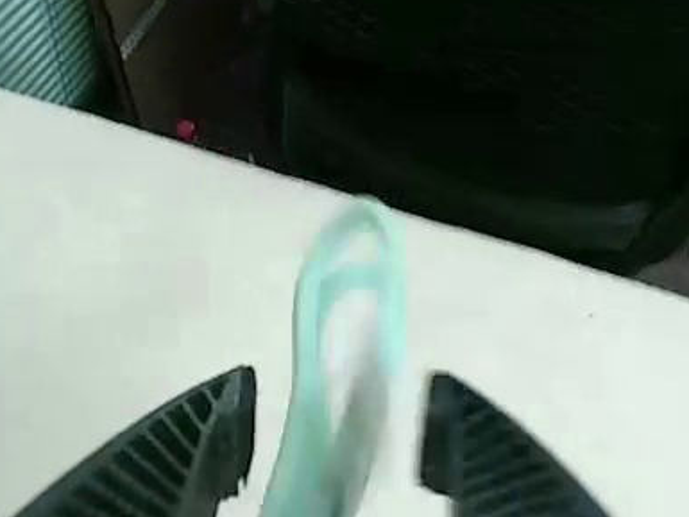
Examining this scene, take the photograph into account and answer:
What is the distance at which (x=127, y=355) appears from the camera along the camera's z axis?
0.37 metres

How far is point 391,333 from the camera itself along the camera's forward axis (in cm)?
37.3

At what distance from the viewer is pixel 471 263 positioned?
0.41 m

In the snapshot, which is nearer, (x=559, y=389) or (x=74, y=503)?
(x=74, y=503)

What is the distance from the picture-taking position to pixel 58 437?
0.34m

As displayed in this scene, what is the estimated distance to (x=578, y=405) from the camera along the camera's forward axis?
372mm

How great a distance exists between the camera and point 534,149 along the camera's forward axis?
2.094 feet

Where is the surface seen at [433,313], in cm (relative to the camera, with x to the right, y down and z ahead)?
(4.2, 2.6, 39.0)

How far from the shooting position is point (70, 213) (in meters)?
0.40

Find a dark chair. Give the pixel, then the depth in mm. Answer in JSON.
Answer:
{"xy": [561, 67], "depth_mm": 583}

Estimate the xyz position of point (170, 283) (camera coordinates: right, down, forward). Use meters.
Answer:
(-0.084, 0.012, 0.388)

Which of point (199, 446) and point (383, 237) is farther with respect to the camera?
point (383, 237)

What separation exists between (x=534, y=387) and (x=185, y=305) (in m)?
0.17

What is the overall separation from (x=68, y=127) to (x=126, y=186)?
5.4cm

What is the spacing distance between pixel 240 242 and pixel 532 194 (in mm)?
324

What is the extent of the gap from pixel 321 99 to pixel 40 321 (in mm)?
373

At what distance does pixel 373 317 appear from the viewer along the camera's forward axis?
1.235 ft
